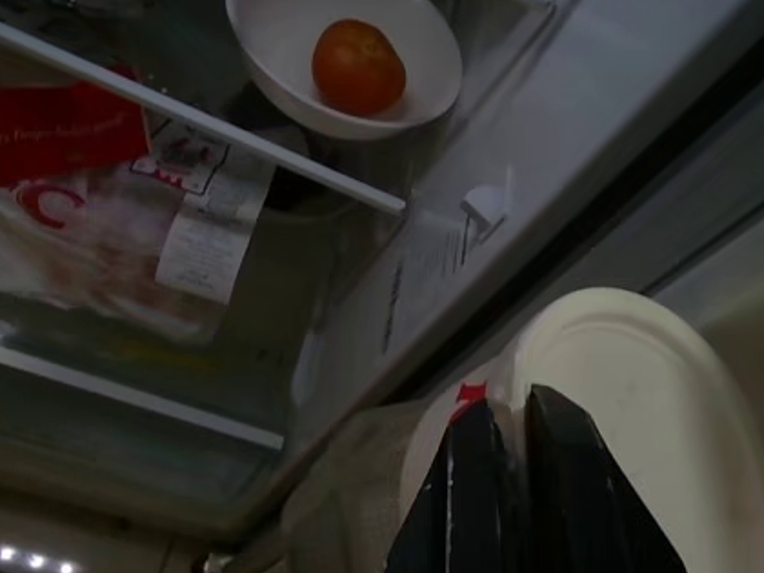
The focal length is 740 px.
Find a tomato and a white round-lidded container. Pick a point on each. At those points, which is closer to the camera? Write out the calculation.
Tomato: at (359, 71), depth ~ 48.7 cm
White round-lidded container: at (661, 399), depth ~ 14.6 cm
Depths: 14.6 < 48.7
Closer to the camera: white round-lidded container
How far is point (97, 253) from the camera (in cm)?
54.4
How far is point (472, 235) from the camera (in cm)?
40.8
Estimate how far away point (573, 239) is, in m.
0.344
